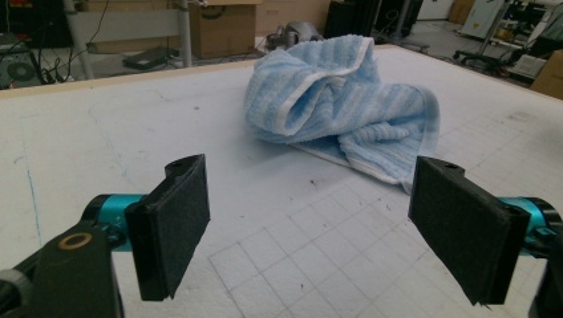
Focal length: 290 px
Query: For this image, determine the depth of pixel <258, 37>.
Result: It's roughly 2724 millimeters from the lens.
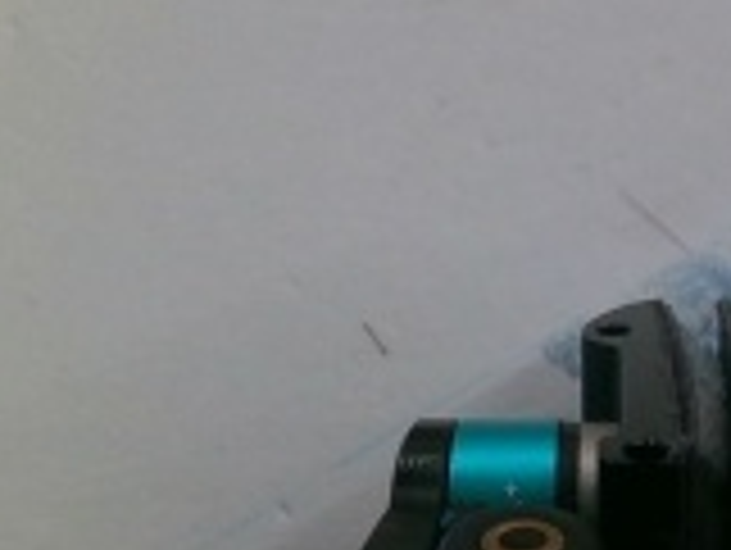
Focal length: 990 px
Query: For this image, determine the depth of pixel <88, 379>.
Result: It's roughly 125 millimeters from the lens.
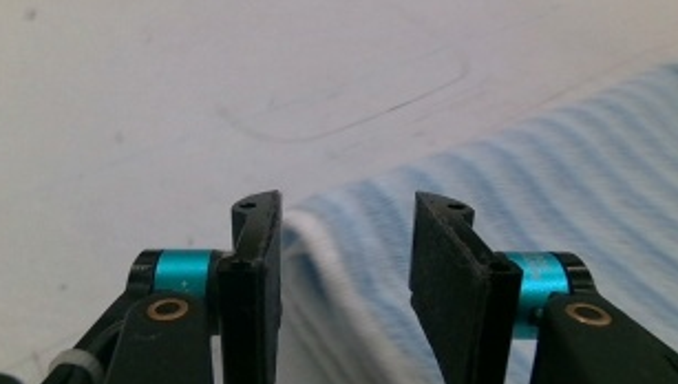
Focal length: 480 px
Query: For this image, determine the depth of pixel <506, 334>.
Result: It's roughly 77 millimeters from the lens.
